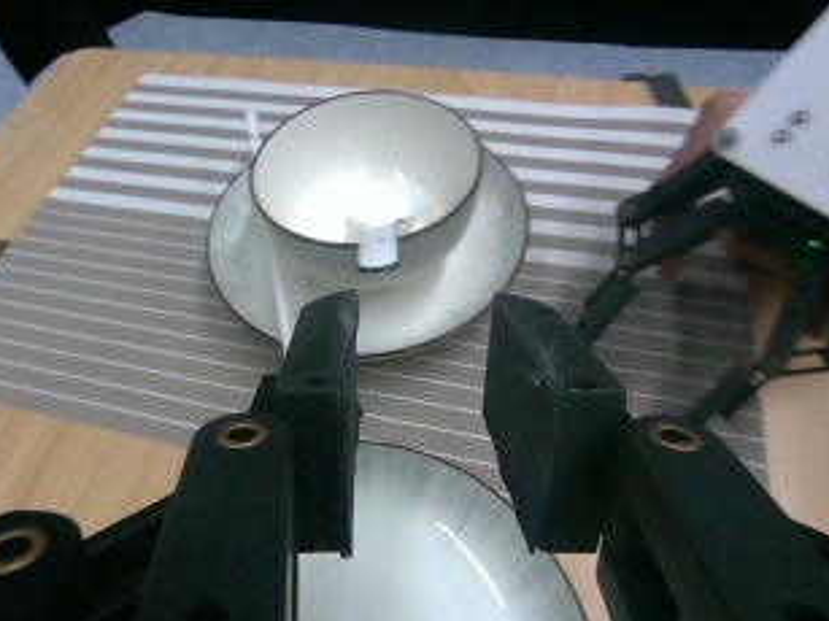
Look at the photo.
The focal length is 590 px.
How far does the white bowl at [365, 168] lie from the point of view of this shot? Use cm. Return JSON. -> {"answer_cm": 33.3}
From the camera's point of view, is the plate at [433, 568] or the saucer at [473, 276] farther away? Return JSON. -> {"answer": "saucer"}
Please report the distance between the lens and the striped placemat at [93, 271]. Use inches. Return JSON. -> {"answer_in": 14.6}
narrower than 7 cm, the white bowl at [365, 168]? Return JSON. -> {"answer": false}
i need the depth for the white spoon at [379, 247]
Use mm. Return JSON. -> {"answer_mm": 241}
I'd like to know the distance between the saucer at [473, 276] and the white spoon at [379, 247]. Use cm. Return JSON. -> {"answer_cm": 9.9}
